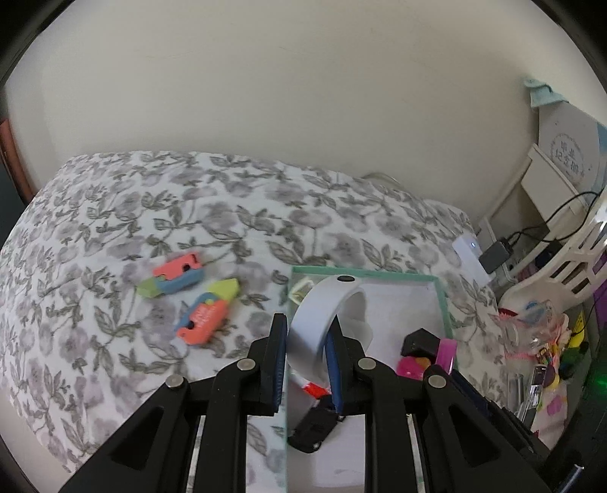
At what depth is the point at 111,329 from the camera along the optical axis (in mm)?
232

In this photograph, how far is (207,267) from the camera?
31.2cm

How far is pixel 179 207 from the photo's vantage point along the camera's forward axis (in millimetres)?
363

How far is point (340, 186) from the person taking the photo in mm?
458

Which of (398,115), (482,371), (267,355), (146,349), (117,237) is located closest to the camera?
(267,355)

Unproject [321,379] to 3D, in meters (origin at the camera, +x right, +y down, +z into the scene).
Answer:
(0.010, 0.063, 0.112)

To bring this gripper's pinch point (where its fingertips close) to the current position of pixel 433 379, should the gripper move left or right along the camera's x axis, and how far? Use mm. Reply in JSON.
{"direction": "right", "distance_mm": 46}

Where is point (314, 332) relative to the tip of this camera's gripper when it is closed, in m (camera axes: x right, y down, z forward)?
(0.006, -0.002, -0.027)

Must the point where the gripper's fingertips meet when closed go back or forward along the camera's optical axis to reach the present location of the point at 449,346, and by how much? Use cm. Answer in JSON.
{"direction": "forward", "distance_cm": 2.1}

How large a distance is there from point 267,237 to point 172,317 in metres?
0.18

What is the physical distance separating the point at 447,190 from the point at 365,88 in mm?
327

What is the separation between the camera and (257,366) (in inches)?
2.99

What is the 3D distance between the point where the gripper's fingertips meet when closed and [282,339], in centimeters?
3.5

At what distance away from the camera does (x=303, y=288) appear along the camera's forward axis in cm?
25.4

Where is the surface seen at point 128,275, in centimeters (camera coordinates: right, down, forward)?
(-26.3, 2.3, 27.9)

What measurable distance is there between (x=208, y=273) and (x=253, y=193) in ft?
0.58

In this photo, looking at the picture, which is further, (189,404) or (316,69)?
(316,69)

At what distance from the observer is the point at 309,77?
0.35m

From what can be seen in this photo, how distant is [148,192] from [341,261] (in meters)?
0.40

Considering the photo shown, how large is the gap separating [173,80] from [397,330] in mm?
660

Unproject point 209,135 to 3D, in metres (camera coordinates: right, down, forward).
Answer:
(-0.219, -0.293, 0.458)

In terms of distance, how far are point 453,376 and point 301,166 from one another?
467 millimetres

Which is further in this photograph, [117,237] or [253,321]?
[117,237]

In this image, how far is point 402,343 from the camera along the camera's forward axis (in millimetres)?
286

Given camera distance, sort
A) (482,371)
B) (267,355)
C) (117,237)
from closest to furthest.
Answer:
(267,355)
(482,371)
(117,237)

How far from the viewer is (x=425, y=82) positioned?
12.23 inches

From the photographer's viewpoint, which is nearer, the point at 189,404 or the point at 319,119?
the point at 189,404
